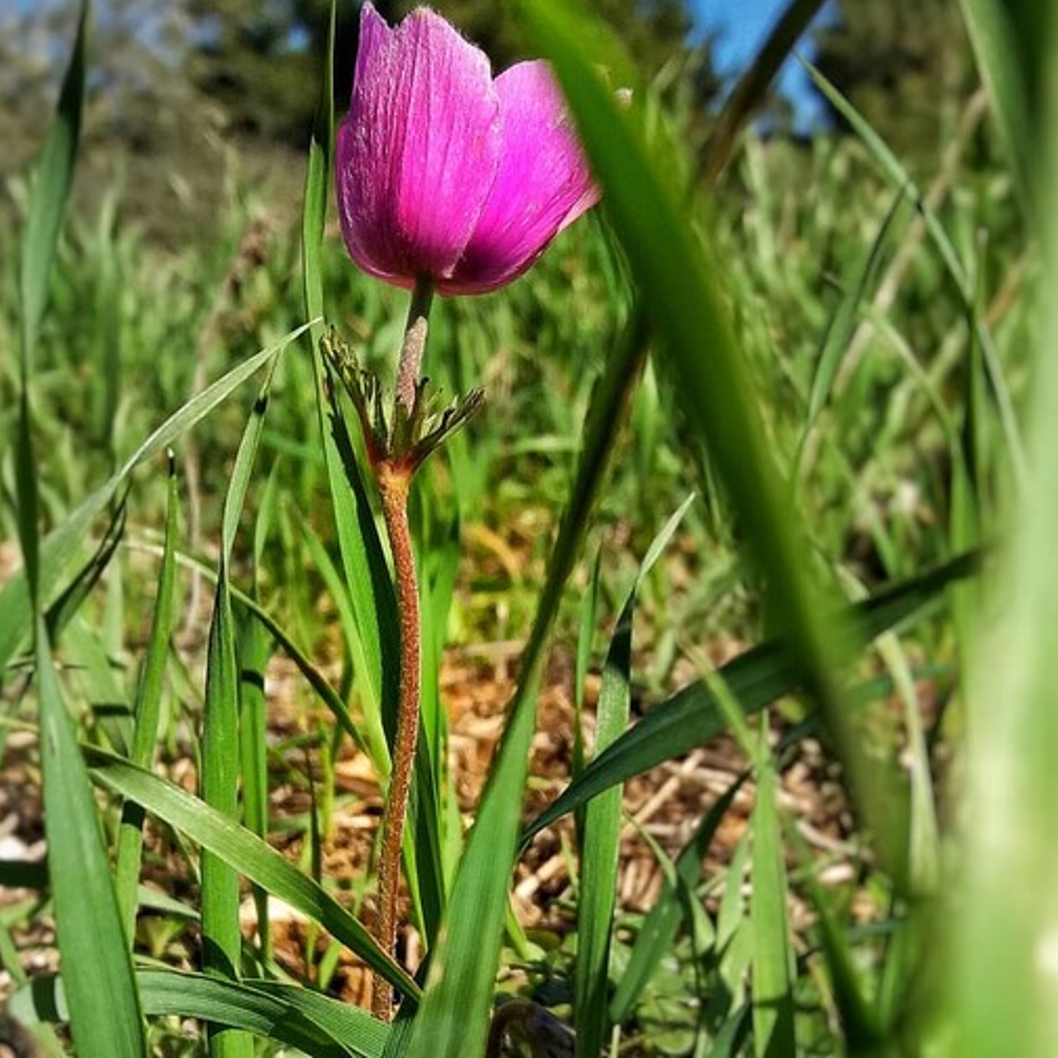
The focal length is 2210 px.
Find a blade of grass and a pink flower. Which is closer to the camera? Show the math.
Blade of grass: pixel (700, 355), depth ~ 21.0 cm
Pink flower: pixel (453, 160), depth ~ 35.7 cm
Comparison: 21.0 < 35.7
Closer to the camera: blade of grass
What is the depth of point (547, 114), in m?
0.356
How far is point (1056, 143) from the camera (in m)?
0.203
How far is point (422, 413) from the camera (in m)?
0.349
